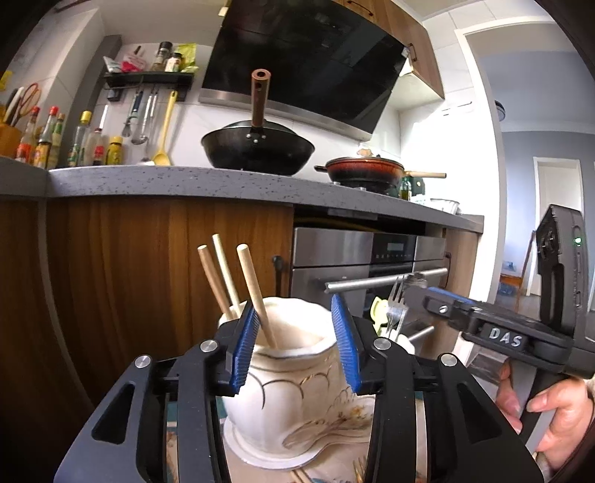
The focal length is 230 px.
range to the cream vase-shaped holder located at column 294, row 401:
0.116 m
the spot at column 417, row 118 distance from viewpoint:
1.158 m
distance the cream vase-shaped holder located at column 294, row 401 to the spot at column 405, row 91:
1.496 m
